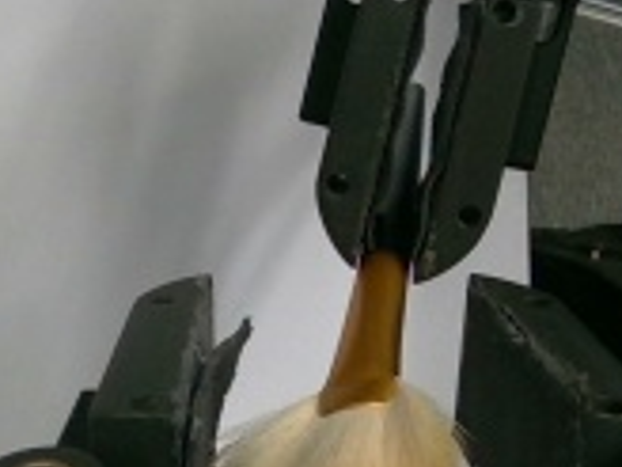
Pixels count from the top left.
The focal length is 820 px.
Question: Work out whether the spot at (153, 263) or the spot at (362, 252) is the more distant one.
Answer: the spot at (153, 263)

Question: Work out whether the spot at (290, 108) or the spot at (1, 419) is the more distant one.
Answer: the spot at (290, 108)

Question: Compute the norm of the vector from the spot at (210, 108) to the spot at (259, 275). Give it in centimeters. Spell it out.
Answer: six centimetres

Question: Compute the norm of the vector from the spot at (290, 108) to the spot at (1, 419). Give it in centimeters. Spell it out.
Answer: thirteen centimetres

